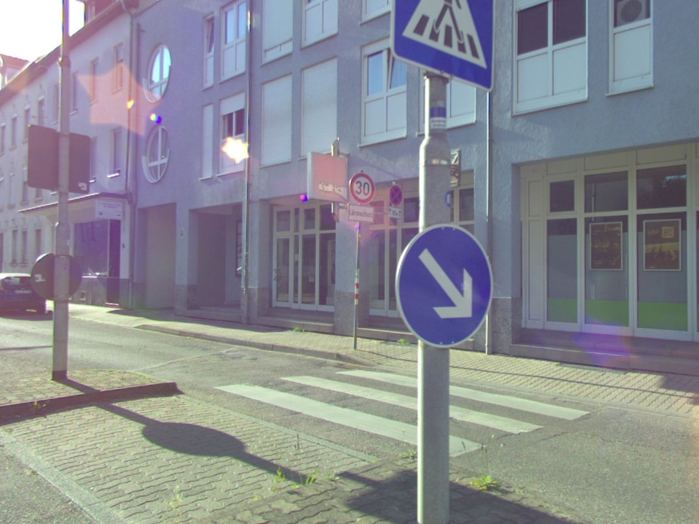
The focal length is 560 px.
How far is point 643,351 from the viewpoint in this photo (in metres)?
9.45

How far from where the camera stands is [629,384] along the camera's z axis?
849cm

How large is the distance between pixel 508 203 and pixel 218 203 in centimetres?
1015

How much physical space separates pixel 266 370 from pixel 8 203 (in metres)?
28.3

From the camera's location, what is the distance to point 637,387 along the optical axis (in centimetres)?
841

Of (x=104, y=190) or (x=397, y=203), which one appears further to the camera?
(x=104, y=190)

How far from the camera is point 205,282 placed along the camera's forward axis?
78.2ft

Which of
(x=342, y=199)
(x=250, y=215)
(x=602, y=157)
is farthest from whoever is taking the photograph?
(x=250, y=215)

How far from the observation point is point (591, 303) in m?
10.3

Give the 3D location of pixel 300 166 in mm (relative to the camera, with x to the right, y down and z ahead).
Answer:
(-1199, -2358, 14429)

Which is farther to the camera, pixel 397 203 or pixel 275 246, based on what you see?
pixel 275 246

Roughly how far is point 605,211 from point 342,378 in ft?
21.1

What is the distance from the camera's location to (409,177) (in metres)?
11.6

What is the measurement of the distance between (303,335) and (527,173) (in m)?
9.12

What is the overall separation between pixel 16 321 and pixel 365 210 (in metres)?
16.1

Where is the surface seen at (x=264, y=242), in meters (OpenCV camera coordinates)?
(-2.30, -0.53, 15.78)

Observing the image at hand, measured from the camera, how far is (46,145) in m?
30.0

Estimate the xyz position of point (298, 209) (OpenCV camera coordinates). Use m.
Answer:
(-1.27, -1.29, 14.42)

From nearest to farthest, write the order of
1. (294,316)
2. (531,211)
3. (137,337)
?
(531,211), (294,316), (137,337)

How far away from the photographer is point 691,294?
28.9ft

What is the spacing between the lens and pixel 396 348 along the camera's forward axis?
1389 cm

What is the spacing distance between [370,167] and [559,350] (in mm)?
5564
